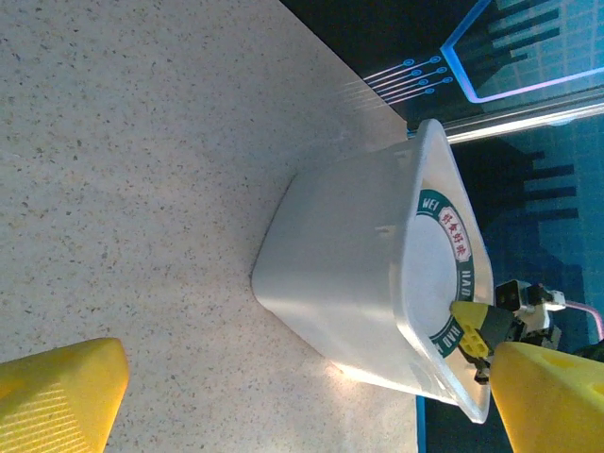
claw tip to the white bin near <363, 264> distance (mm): 212
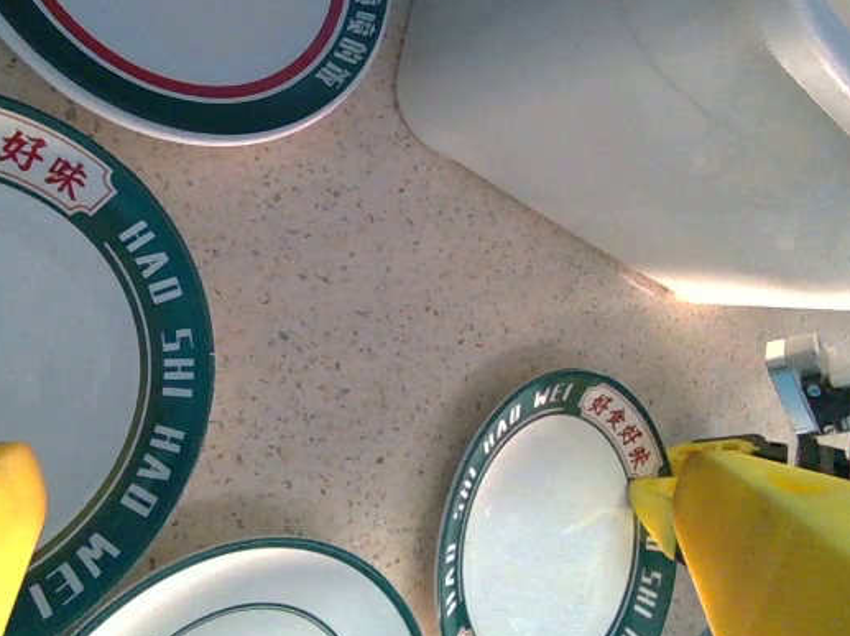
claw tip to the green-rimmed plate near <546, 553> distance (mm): 292
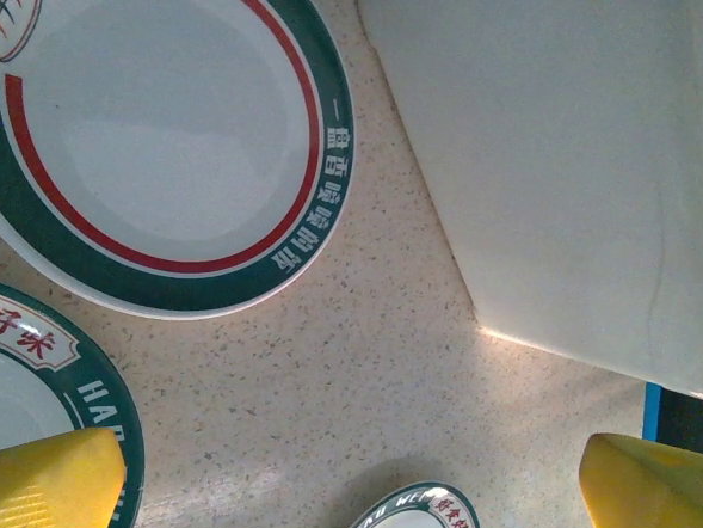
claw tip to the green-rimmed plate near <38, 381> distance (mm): 159
